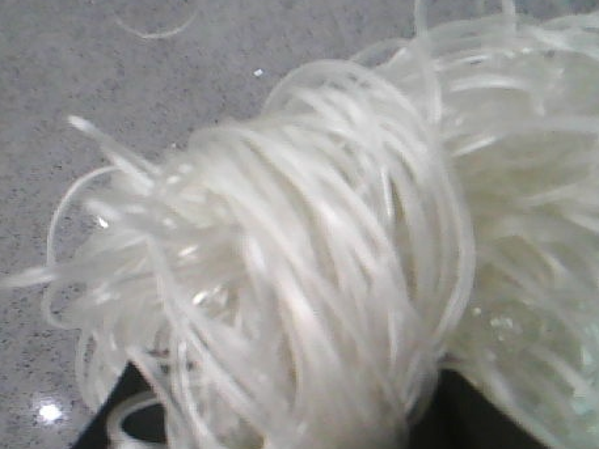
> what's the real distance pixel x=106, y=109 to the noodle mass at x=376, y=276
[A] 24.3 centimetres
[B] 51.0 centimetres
[B]
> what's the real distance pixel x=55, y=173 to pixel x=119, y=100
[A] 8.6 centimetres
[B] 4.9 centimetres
[A]
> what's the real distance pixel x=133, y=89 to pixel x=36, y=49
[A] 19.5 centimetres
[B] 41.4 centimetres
[A]
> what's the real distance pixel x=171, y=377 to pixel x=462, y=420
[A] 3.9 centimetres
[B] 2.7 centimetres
[A]
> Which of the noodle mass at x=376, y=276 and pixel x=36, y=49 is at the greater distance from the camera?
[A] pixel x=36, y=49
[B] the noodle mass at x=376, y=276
[A]
